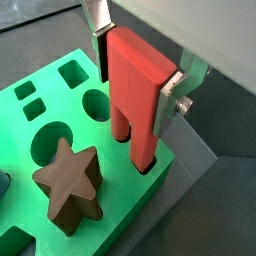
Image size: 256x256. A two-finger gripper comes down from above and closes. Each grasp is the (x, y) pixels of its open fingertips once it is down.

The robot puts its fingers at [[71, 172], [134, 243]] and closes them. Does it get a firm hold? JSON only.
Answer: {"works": false, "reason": "finger_hits_object"}

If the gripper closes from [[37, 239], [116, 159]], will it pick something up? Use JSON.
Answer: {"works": true}

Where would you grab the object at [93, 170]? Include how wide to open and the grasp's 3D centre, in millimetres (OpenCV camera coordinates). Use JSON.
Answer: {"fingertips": [[39, 221], [109, 161]], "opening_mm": 74, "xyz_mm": [-45, 44, 150]}

